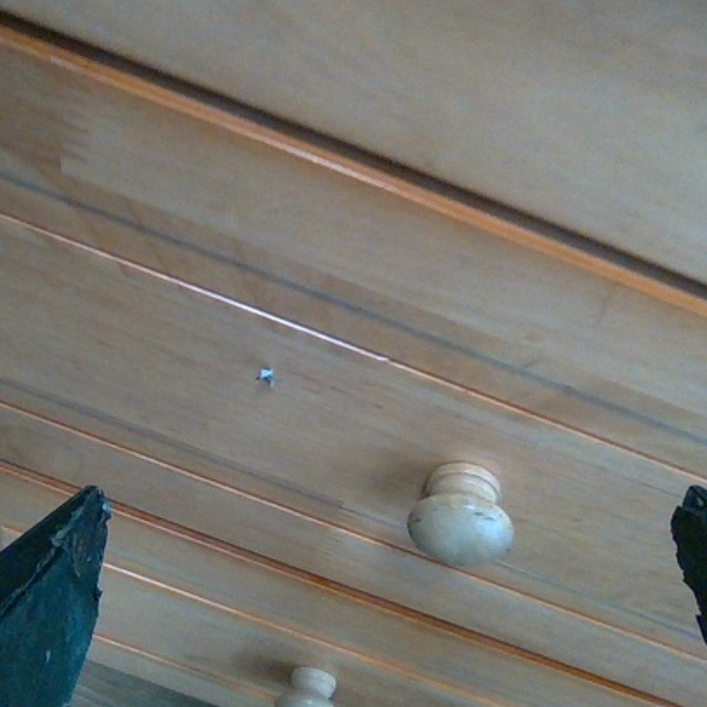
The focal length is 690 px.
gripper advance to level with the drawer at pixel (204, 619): 11.0 cm
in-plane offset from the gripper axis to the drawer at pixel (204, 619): left 5.6 cm / down 16.4 cm
